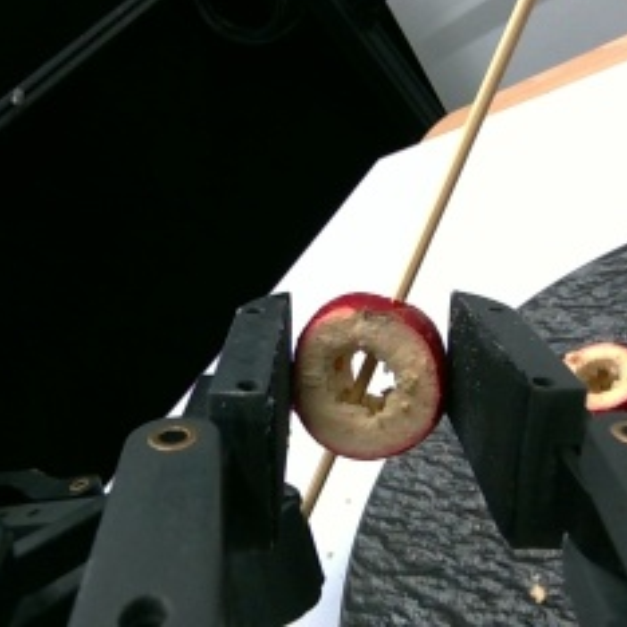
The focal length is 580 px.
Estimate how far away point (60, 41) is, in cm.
114.5
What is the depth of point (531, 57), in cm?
157.3
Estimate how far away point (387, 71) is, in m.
1.429
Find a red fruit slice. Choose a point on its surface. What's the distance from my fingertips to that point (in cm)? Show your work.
Where the fingertips would meet: at (369, 338), depth ~ 11.2 cm
Red fruit slice: at (365, 325), depth ~ 8.6 cm
Forward = object depth - fingertip depth = 8.6 - 11.2 = -2.6 cm
Right of the fingertips ~ -0.3 cm
Down from the fingertips ~ -0.3 cm
Total distance = sqrt(forward**2 + right**2 + down**2) = sqrt((-2.6)**2 + (-0.3)**2 + (-0.3)**2) = 2.6 cm
